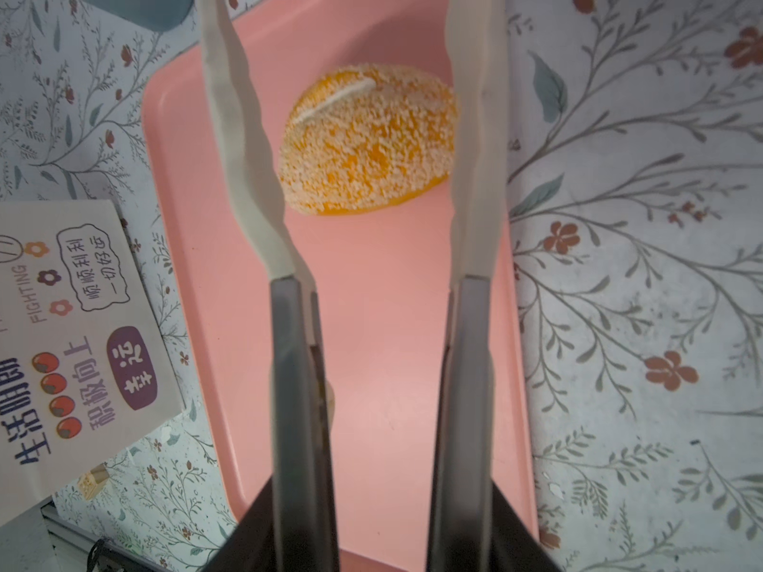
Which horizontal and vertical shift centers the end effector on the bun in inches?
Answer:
Left: 0.1 in, up: 2.9 in.
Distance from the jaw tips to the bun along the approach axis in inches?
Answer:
3.4 in.
